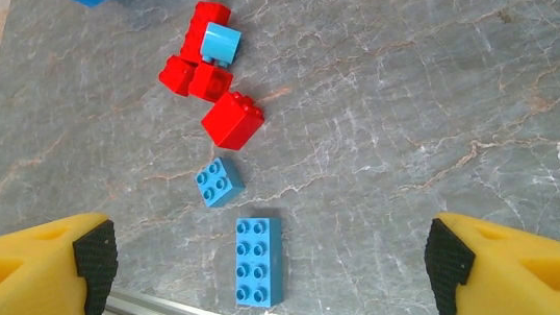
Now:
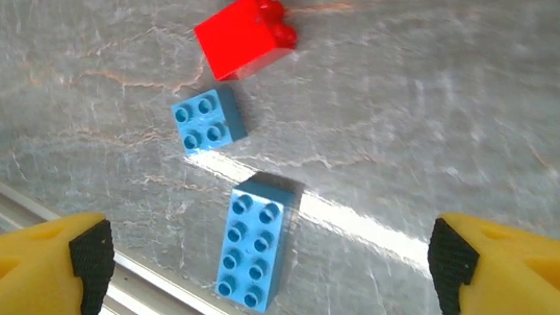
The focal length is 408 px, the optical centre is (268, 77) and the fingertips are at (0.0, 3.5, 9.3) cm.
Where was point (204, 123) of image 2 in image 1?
[214, 179]
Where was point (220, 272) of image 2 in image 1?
[237, 285]
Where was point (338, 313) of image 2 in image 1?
[326, 300]
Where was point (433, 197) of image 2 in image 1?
[361, 189]
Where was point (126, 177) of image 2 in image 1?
[173, 245]
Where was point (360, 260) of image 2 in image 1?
[330, 252]
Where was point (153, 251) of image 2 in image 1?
[196, 298]
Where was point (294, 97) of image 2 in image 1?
[268, 152]
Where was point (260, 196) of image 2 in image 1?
[254, 218]
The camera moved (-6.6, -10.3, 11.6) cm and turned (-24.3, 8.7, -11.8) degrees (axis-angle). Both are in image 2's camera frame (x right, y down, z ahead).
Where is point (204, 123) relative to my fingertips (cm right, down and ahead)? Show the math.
In image 1: (214, 179)
Lens distortion: small
With the camera's turn undone = (214, 179) rotated by (24.3, -8.7, 11.8) degrees = (147, -16)
Disparity in y = -16 - 123 = -139 px
Pixels from centre = -16 - 77 = -93 px
Depth = (focal length * move down - pixels from centre * move ahead) / disparity = (408 * (-10.3) - (-93) * 11.6) / (-139) = (-4202.4 - (-1078.8)) / (-139) = -3123.6 / (-139) = 22.5 cm
Right of the camera = (x - centre x) * depth / focal length = (204 - 268) * 22.5 / 408 = -3.5 cm
Down from the camera = (y - centre y) * depth / focal length = (123 - 77) * 22.5 / 408 = 2.5 cm
From the fingertips = (right, down, depth) - fingertips = (-3.5, 2.5, 22.5) - (0.0, 3.5, 9.3) = (-3.5, -1.0, 13.2) cm
Between the fingers? no
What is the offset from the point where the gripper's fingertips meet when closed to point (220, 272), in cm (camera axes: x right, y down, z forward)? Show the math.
In image 1: (237, 285)
Lens distortion: small
With the camera's turn undone = (237, 285) rotated by (24.3, -8.7, 11.8) degrees = (158, 84)
Disparity in y = 84 - 272 = -188 px
Pixels from centre = 84 - 77 = 7 px
Depth = (focal length * move down - pixels from centre * move ahead) / disparity = (408 * (-10.3) - 7 * 11.6) / (-188) = (-4202.4 - 81.2) / (-188) = -4283.6 / (-188) = 22.8 cm
Right of the camera = (x - centre x) * depth / focal length = (220 - 268) * 22.8 / 408 = -2.7 cm
Down from the camera = (y - centre y) * depth / focal length = (272 - 77) * 22.8 / 408 = 10.9 cm
From the fingertips = (right, down, depth) - fingertips = (-2.7, 10.9, 22.8) - (0.0, 3.5, 9.3) = (-2.7, 7.4, 13.5) cm
Between the fingers? no
